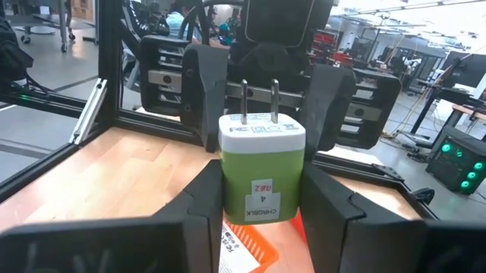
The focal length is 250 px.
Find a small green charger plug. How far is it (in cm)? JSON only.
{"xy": [261, 178], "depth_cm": 8.9}
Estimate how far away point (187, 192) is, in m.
0.072
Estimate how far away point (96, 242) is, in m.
0.034
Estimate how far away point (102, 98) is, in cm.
52.8
